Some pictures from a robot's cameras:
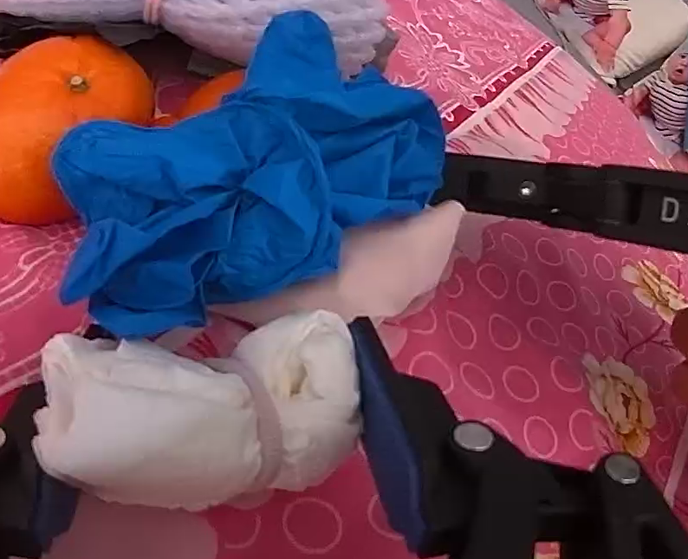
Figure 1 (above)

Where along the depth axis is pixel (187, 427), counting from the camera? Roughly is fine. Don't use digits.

eighty-three millimetres

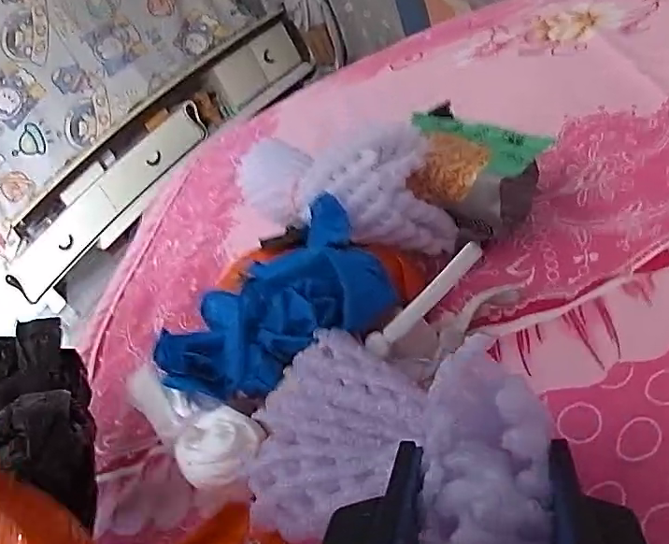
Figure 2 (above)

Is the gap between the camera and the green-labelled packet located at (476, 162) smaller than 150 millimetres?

no

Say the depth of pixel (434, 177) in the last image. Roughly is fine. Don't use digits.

two hundred twenty-seven millimetres

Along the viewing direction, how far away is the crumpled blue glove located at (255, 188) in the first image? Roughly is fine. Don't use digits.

one hundred thirteen millimetres

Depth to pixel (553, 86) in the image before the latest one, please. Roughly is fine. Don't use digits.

three hundred seventy-one millimetres

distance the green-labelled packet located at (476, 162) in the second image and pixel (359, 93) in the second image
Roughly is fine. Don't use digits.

three hundred twenty-six millimetres

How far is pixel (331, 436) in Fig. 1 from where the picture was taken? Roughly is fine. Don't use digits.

one hundred three millimetres

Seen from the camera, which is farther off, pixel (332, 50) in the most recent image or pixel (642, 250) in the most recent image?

pixel (332, 50) in the most recent image

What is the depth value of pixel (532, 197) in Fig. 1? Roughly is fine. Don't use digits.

one hundred fifty-five millimetres

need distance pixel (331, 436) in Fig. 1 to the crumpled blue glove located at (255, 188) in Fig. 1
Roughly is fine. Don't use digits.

fifty-five millimetres

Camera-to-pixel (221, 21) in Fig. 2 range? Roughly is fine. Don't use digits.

two thousand eight hundred twenty-five millimetres

